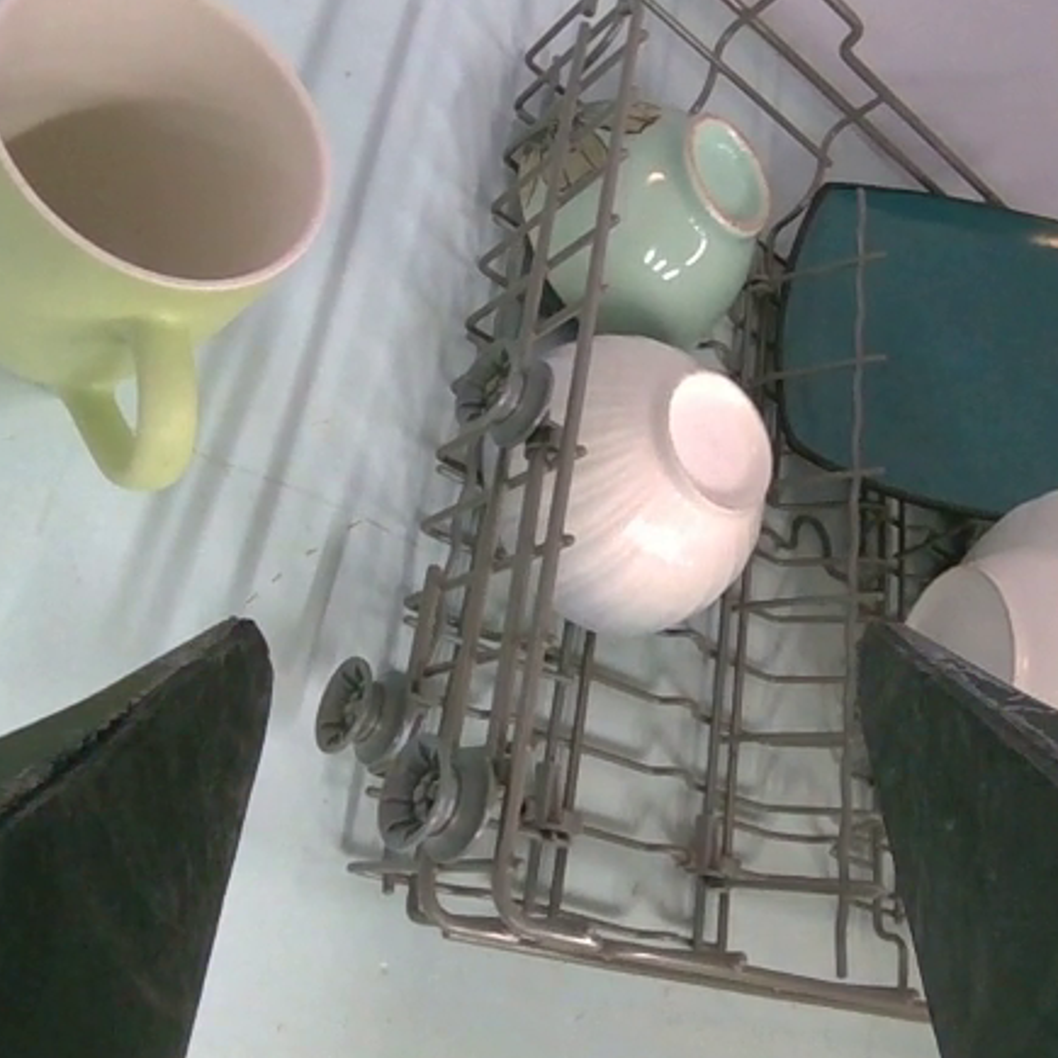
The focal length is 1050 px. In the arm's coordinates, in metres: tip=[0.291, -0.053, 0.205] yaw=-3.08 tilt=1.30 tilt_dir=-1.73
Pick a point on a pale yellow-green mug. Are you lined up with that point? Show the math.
Pale yellow-green mug: at (105, 207)
Going straight down, the gripper lands at: (123, 770)
Offset right in the image ≈ -0.035 m
Offset up in the image ≈ 0.156 m
Image right, in the arm's axes = (cos(yaw), sin(yaw)) = (cos(-3.08), sin(-3.08)) = (-0.998, -0.062)
Image up, in the arm's axes = (-sin(yaw), cos(yaw)) = (0.062, -0.998)
Move = offset right · image right + offset up · image up = -0.035 · (-0.998, -0.062) + 0.156 · (0.062, -0.998) = (0.045, -0.154) m
New position = tip + move = (0.291, -0.053) + (0.045, -0.154) = (0.336, -0.207) m
Length of the move = √(0.045² + (-0.154)²) = 0.160 m
Lined up (within 0.02 m)? 0.160 ≥ 0.02, so no
